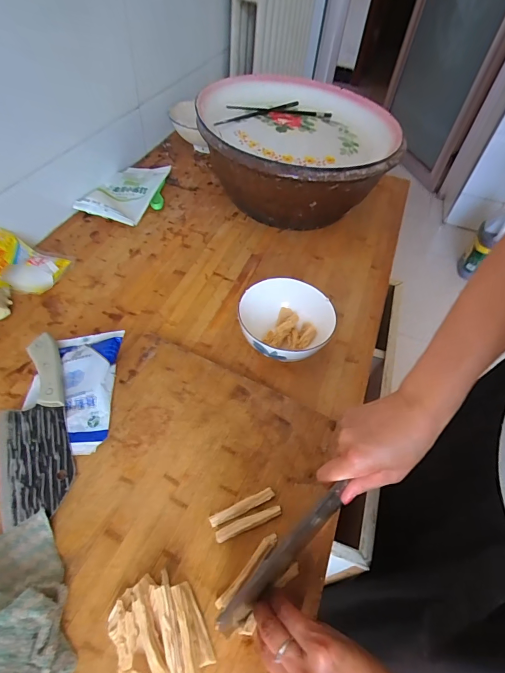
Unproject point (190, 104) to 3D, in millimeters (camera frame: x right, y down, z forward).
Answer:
(-160, -594, 951)

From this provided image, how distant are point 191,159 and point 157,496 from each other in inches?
32.44

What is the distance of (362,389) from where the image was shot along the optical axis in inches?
21.45

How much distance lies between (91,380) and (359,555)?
434mm

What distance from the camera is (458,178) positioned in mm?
2157

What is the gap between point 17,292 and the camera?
0.604 m

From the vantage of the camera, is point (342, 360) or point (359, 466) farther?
point (342, 360)

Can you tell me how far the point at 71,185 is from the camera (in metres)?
0.758

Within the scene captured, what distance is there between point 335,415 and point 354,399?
0.131 ft

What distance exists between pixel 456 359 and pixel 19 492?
464 millimetres

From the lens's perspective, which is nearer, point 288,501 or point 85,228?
point 288,501

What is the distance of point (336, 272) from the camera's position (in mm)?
705

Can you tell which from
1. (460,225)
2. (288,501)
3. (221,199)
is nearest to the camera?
(288,501)

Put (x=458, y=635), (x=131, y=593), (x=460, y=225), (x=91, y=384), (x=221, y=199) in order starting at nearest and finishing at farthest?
(x=458, y=635)
(x=131, y=593)
(x=91, y=384)
(x=221, y=199)
(x=460, y=225)

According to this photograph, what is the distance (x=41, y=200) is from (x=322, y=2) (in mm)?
1530

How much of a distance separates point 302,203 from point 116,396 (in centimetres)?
45.7

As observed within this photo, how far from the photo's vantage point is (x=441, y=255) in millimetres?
1891

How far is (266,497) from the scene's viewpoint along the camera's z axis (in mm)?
416

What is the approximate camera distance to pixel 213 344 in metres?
0.573

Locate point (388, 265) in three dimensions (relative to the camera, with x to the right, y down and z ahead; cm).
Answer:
(26.8, -13.9, 72.8)

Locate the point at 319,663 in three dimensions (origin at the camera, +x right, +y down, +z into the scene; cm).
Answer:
(5.0, 24.4, 27.7)

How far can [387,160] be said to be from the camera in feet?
2.130

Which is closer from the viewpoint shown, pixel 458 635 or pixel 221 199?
pixel 458 635
